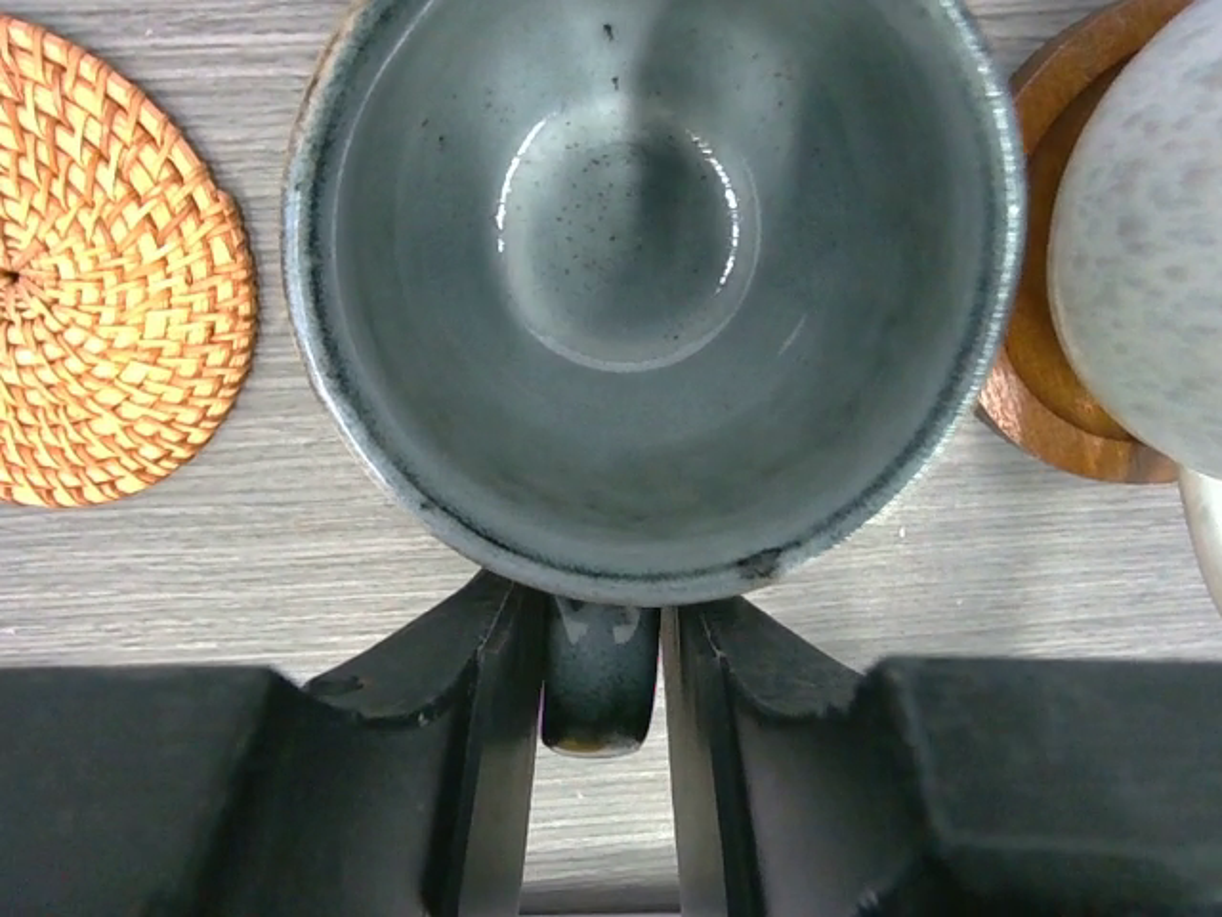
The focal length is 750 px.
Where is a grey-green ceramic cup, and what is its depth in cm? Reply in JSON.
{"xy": [652, 272], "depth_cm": 12.0}
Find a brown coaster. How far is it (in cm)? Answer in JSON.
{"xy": [125, 258], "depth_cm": 16.3}
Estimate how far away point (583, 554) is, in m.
0.091
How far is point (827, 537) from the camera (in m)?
0.087
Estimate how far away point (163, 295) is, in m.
0.166
